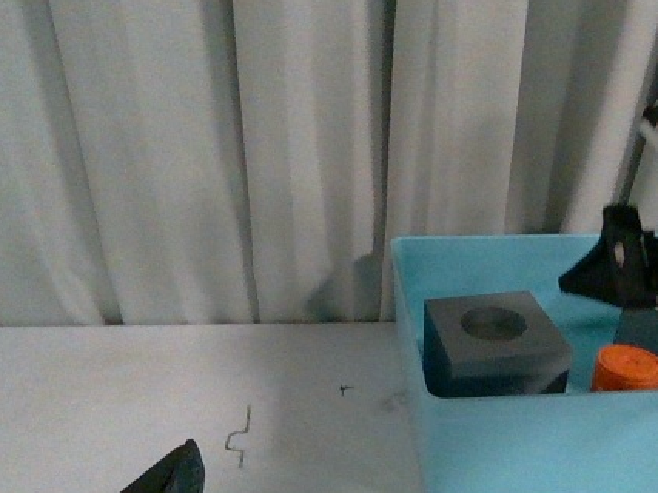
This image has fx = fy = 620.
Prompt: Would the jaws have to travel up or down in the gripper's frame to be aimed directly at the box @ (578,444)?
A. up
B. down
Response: B. down

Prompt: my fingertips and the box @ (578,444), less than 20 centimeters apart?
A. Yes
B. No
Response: B. No

